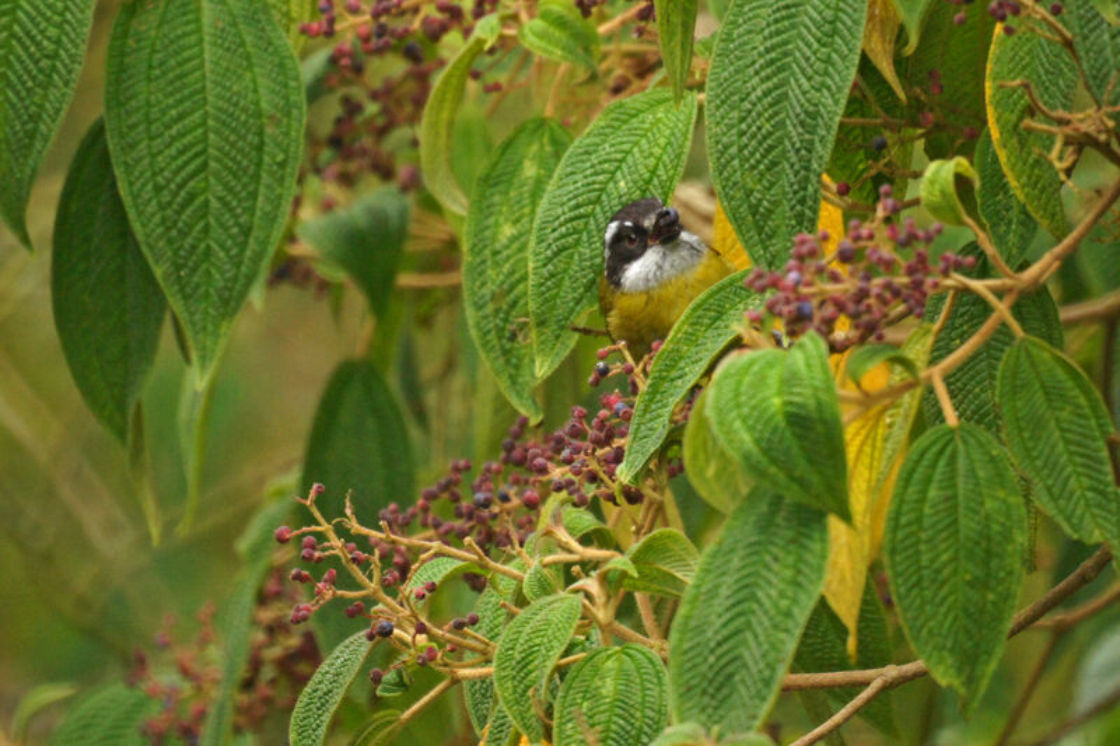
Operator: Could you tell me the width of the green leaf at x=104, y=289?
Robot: 3.4 cm
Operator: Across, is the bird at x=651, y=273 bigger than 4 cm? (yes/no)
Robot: yes
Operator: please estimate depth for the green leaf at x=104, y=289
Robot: 71.5 cm
